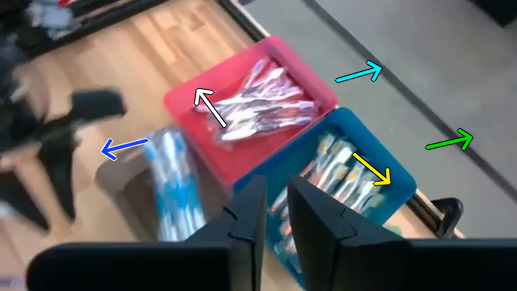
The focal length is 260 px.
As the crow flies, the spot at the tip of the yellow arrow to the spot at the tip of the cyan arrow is 1503mm.
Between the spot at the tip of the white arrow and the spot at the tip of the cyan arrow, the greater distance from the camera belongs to the spot at the tip of the cyan arrow.
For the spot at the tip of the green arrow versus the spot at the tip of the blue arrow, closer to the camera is the spot at the tip of the blue arrow.
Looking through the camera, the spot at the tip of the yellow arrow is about 467mm away.
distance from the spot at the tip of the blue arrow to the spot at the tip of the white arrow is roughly 191mm
